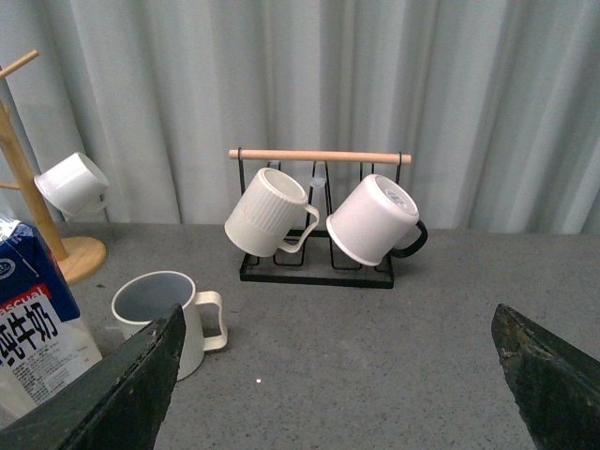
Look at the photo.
is the camera less than 23 centimetres away from the milk seen at (x=37, y=328)
Format: JSON -> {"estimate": false}
Please identify which of the point at (x=332, y=404) and the point at (x=97, y=146) is nearest the camera. Format: JSON -> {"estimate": "point at (x=332, y=404)"}
If you measured from the camera, would the point at (x=50, y=267) or the point at (x=577, y=125) be closer? Format: JSON -> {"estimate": "point at (x=50, y=267)"}
Report the point-to-point distance between the milk seen at (x=37, y=328) and the point at (x=41, y=292). I need it in cm. Format: JSON -> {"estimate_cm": 3.3}
Give me the direct distance from the point at (x=352, y=39) to the point at (x=577, y=125). I need it in cm. Format: JSON -> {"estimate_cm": 39.1}
Need depth of the point at (x=41, y=292) from the camera. I need it in cm. Format: JSON -> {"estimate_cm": 30.4}
